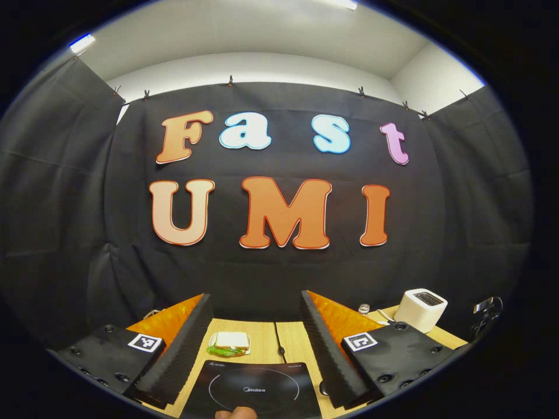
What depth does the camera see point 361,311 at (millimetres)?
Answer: Looks like 415 millimetres.
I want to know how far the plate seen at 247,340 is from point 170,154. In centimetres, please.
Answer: Roughly 95.6 centimetres.
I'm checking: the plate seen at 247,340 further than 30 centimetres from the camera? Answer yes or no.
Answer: Yes
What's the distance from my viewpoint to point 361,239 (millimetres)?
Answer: Somewhere near 738 millimetres.
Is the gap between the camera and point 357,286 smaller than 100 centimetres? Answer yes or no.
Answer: Yes
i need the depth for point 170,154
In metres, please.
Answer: Its depth is about 0.750 metres.
